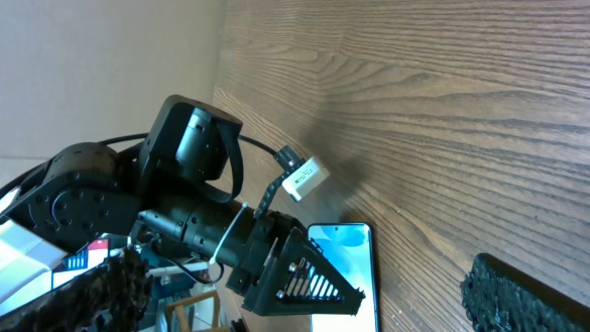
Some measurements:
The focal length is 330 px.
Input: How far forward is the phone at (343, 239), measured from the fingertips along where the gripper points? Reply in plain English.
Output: The along-axis distance from the fingertips to the phone at (343, 239) works out to 7.5 in.
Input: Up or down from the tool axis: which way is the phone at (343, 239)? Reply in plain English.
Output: To aim directly at the phone at (343, 239), the end effector must shift, in its own frame, down.
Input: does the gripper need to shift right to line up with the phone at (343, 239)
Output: yes
